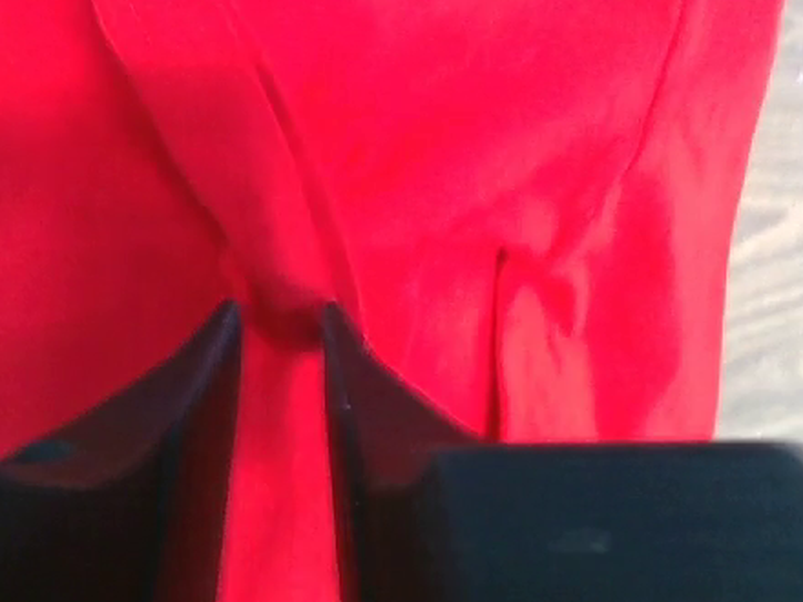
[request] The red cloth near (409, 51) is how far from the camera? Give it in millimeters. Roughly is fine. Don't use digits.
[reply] One hundred seventy-eight millimetres
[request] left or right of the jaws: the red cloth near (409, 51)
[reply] Right
